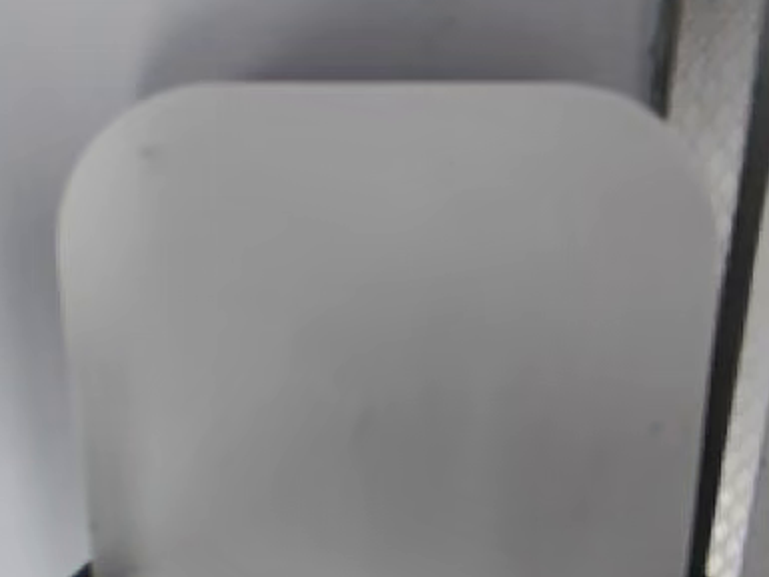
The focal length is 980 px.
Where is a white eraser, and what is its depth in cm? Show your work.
Position in the image: (382, 412)
Opposite edges: (90, 507), (692, 507)
Size in the image = 692 - 90 = 602 px
Real size ≈ 6.0 cm
Depth = focal length · real size / size in the image = 980 · 6.0 / 602 = 9.8 cm
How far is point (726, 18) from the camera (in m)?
0.113
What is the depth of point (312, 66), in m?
0.115
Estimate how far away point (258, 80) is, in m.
0.115
